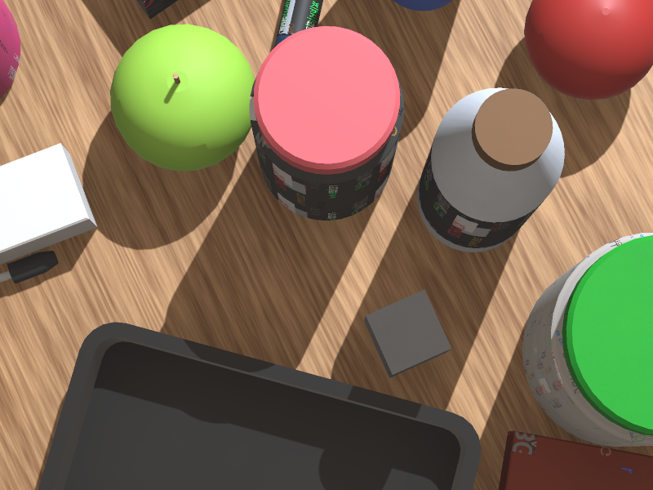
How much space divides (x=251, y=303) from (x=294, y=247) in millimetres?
34

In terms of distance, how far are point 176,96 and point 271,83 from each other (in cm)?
7.8

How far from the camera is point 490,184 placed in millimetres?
603

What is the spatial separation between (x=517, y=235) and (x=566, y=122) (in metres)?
0.062

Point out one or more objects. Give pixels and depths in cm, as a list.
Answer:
- ball (590, 45): 68.3 cm
- plug (29, 266): 72.0 cm

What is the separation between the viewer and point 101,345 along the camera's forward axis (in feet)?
2.296

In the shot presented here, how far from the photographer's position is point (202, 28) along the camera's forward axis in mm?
699

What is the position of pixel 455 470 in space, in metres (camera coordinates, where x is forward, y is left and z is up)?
(0.714, -0.061, -0.107)

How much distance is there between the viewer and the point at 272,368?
69.3 cm

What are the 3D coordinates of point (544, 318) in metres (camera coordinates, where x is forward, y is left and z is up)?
(0.656, -0.095, -0.032)

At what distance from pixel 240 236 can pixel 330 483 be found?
0.127 m

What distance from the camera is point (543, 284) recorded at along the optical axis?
72.9 centimetres

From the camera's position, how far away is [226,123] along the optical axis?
686 millimetres

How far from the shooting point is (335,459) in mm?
715

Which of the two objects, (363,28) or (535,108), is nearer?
(535,108)

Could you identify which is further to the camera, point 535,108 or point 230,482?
point 230,482

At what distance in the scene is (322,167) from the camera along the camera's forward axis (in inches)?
24.02
